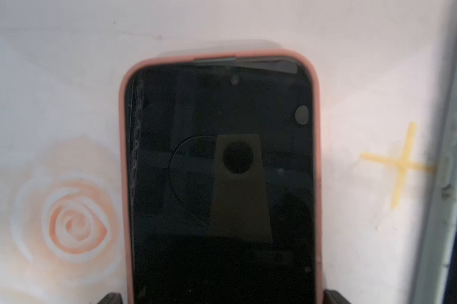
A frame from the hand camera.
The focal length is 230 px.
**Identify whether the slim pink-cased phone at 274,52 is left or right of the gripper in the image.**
right

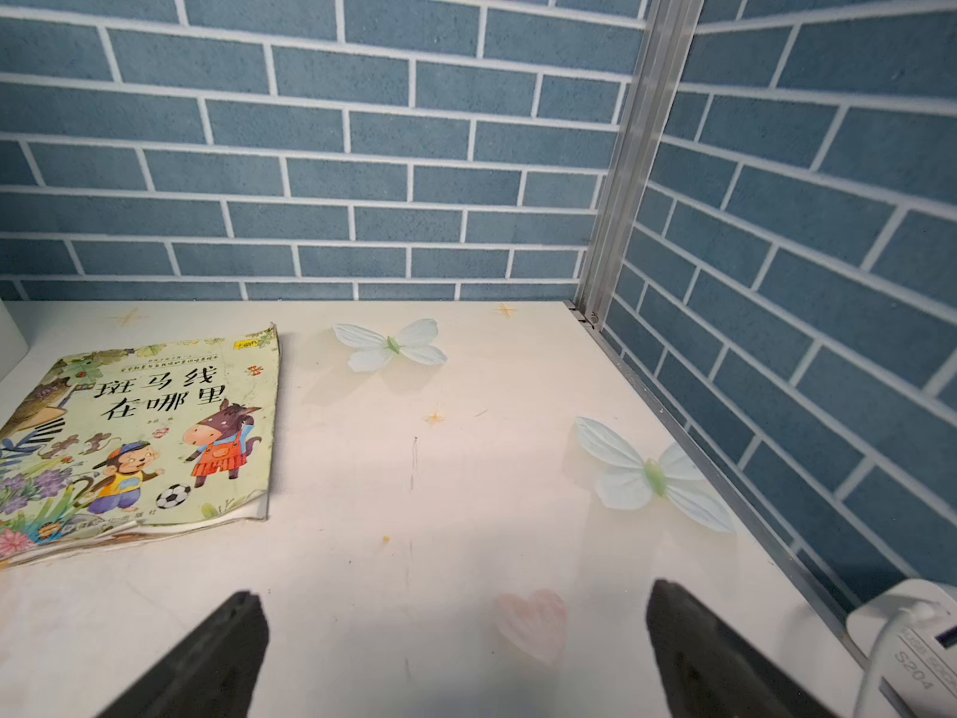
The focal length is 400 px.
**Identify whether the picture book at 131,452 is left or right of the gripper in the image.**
left

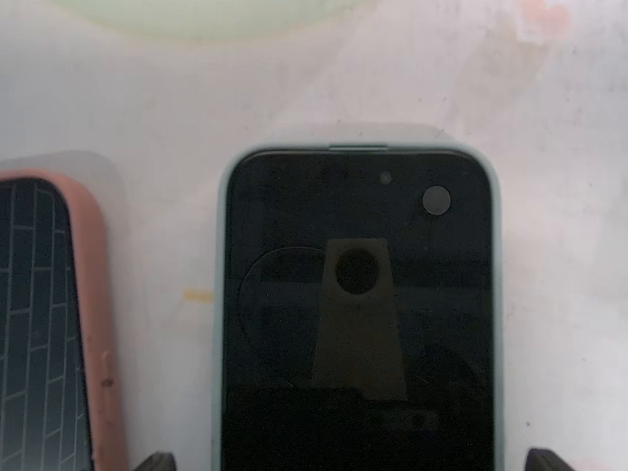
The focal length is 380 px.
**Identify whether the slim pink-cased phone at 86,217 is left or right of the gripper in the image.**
left

